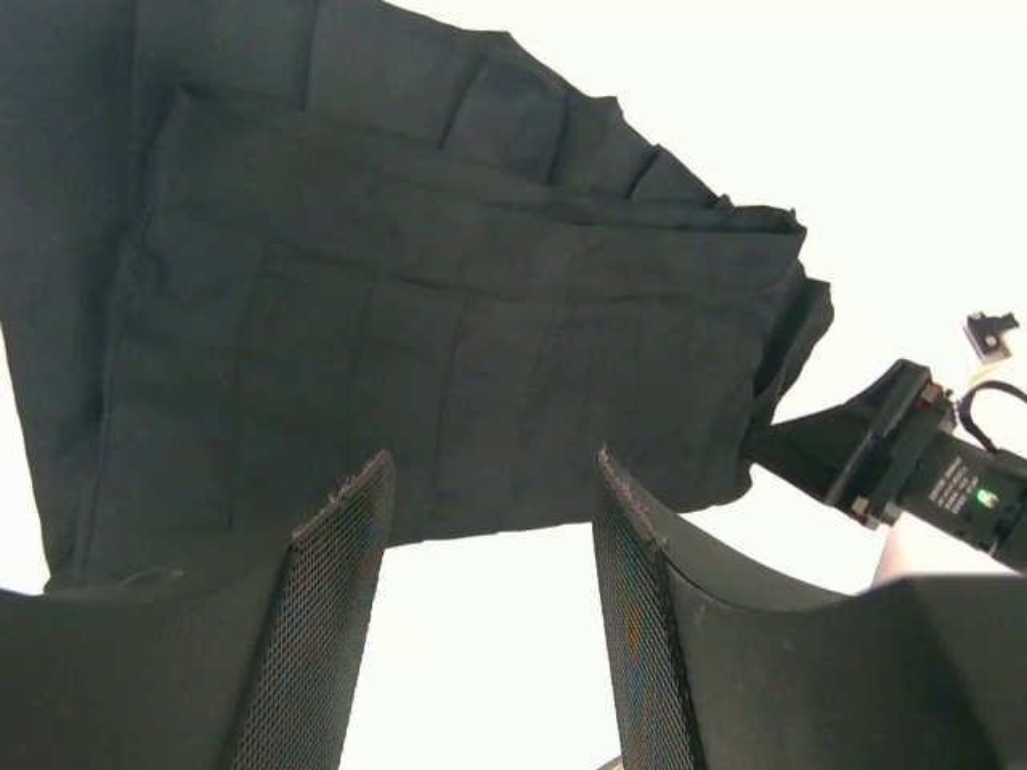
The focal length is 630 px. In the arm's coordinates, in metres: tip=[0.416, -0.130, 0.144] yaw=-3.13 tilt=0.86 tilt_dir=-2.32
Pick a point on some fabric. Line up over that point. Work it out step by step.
Fabric: pixel (426, 255)
Going straight down, the gripper lands at: (310, 363)
Error right in the image ≈ 0.050 m
Error up in the image ≈ 0.036 m
Image right, in the arm's axes = (cos(yaw), sin(yaw)) = (cos(-3.13), sin(-3.13)) = (-1.000, -0.012)
Image up, in the arm's axes = (-sin(yaw), cos(yaw)) = (0.012, -1.000)
Move = error right × image right + error up × image up = 0.050 × (-1.000, -0.012) + 0.036 × (0.012, -1.000) = (-0.050, -0.037) m
Target = tip + move = (0.416, -0.130) + (-0.050, -0.037) = (0.366, -0.167) m
Distance to move = √((-0.050)² + (-0.037)²) = 0.062 m
Lined up before the move (within 0.02 m)? 0.062 ≥ 0.02, so no
